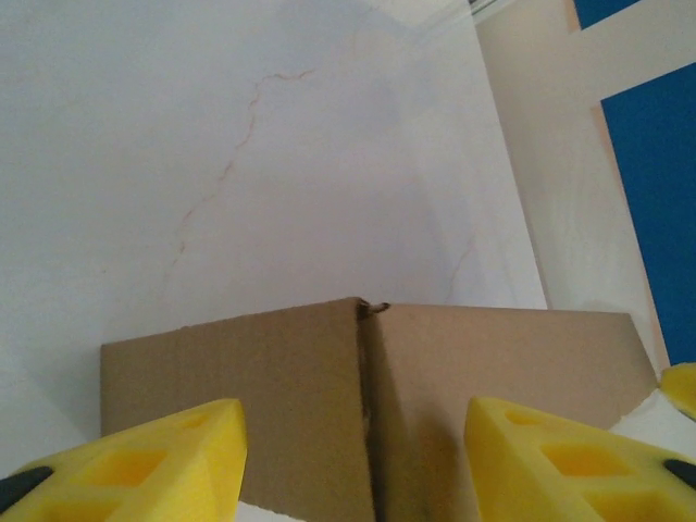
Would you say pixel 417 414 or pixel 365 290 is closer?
pixel 417 414

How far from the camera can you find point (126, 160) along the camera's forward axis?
0.731 feet

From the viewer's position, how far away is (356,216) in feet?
1.154

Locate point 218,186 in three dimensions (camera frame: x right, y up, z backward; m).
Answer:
(-0.080, 0.045, -0.260)

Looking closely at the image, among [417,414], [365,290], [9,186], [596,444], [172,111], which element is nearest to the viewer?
[596,444]

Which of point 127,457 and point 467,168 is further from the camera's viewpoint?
point 467,168

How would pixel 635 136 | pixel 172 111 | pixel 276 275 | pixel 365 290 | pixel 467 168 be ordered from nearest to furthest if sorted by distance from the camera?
1. pixel 172 111
2. pixel 276 275
3. pixel 365 290
4. pixel 467 168
5. pixel 635 136

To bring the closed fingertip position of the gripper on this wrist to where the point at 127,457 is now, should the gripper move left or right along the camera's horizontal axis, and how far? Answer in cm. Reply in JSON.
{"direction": "left", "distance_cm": 3.9}

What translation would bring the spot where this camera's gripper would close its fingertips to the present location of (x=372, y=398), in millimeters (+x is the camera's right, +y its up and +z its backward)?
(4, 4, -1)

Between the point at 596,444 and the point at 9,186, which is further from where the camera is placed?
the point at 9,186

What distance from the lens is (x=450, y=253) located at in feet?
1.498

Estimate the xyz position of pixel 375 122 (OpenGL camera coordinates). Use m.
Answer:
(0.026, 0.130, -0.403)

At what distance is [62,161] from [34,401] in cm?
10.8

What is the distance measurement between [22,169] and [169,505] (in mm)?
191

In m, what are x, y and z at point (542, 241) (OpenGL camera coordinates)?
(0.314, 0.030, -0.691)

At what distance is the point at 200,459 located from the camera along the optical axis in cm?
6.9

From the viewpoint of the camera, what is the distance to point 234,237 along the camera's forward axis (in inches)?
10.32

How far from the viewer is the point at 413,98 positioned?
470 mm

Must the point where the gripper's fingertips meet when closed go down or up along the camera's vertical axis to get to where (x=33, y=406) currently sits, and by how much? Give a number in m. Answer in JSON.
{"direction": "down", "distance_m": 0.025}

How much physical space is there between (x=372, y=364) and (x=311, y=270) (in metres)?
0.211

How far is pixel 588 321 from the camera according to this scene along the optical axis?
8.69 inches

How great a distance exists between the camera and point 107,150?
0.710ft

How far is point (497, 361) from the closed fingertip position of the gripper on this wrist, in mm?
57

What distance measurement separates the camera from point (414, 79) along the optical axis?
47.9 cm

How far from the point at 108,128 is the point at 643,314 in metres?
0.697

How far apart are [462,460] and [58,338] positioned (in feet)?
0.577

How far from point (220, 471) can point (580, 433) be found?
64 mm
